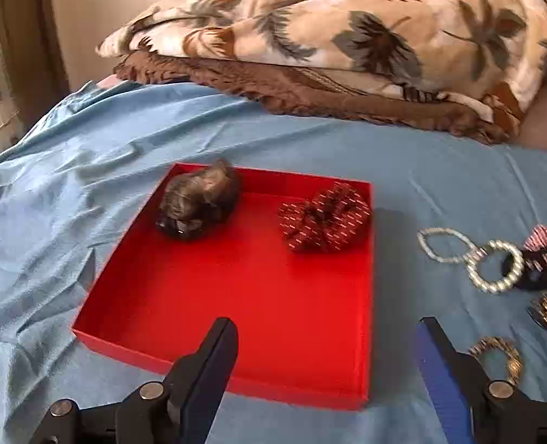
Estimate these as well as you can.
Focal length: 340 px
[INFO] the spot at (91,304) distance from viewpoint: 10.0 inches
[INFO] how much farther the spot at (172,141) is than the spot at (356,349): 10.0 inches
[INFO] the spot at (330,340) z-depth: 10.0 inches
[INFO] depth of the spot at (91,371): 9.3 inches
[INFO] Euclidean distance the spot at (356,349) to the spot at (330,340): 0.9 inches
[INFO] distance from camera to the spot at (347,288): 11.4 inches
